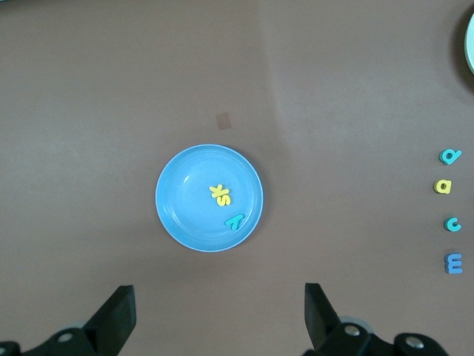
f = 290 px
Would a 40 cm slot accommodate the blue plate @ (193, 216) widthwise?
Yes.

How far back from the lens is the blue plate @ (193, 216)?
About 54.8 cm.

